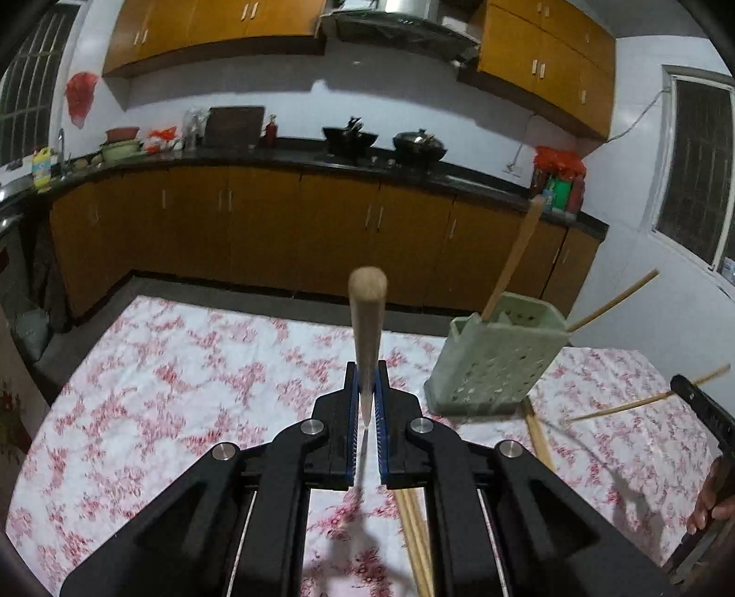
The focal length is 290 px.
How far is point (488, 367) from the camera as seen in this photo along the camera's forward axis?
0.277 meters

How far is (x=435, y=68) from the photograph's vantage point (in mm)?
1403

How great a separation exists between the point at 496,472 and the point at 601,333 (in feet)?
6.701

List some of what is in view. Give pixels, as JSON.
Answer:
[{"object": "round wooden handle", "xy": [367, 316]}]

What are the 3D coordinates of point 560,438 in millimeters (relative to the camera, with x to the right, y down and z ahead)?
(266, 193, 295)

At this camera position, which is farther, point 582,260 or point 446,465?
point 582,260

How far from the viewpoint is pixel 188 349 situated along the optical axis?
12.72 inches

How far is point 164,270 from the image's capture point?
144.3 cm

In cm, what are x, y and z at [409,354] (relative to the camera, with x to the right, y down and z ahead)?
(6.1, 8.1, 40.7)

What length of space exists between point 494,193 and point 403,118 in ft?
2.492

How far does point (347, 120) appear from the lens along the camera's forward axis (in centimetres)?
158.6

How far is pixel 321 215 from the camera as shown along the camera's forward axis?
1.355 m

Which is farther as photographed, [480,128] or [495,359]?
[480,128]

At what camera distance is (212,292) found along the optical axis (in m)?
1.504

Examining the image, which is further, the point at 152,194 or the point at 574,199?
the point at 574,199

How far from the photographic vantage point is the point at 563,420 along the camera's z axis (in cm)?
32.3

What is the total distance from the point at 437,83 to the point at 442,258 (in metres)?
1.207

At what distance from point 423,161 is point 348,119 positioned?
1.953 feet
